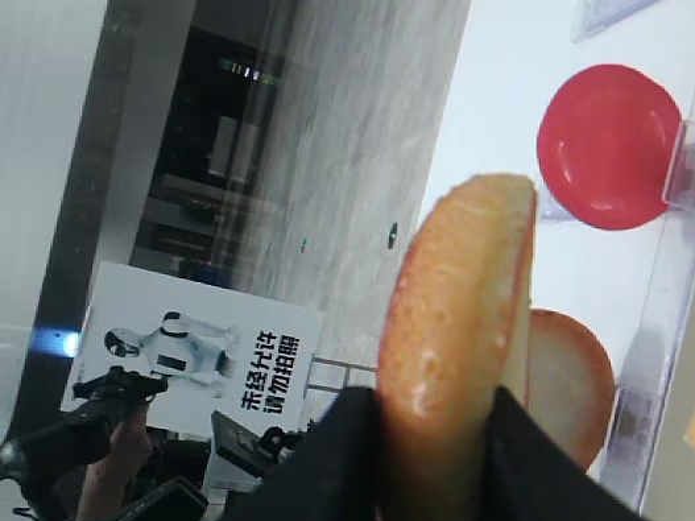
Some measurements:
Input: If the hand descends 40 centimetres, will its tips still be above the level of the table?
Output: No
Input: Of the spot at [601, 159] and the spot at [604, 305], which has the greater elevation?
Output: spot at [601, 159]
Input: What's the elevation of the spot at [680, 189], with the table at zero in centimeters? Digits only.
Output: 2.4
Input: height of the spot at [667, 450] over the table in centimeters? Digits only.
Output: 1.6
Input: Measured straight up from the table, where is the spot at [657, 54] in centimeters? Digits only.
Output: 0.0
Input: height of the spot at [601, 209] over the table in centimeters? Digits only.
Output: 4.9
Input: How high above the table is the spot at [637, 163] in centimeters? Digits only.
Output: 3.6
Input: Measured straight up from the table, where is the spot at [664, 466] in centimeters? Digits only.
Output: 1.7
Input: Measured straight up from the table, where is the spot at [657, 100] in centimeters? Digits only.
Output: 3.1
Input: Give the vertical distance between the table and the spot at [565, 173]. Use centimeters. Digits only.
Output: 7.1
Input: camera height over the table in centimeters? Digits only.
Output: 22.3
